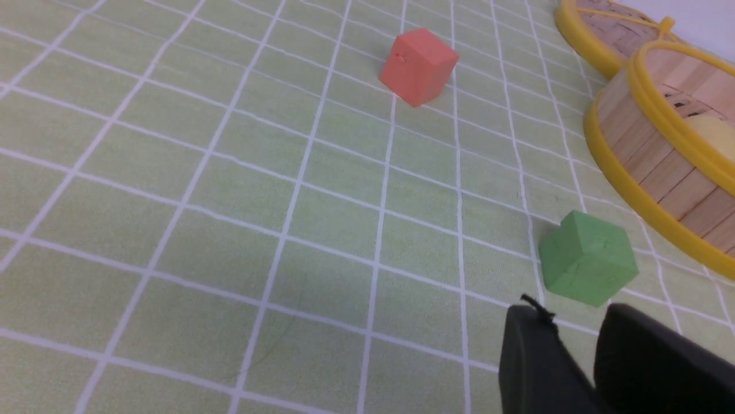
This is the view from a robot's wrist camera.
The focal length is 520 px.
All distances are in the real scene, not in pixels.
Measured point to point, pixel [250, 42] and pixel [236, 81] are 4.8 cm apart.
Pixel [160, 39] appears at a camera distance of 31.3 cm.
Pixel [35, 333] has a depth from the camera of 18.2 cm.
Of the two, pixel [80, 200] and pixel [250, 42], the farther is pixel [250, 42].
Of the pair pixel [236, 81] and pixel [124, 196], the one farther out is pixel [236, 81].
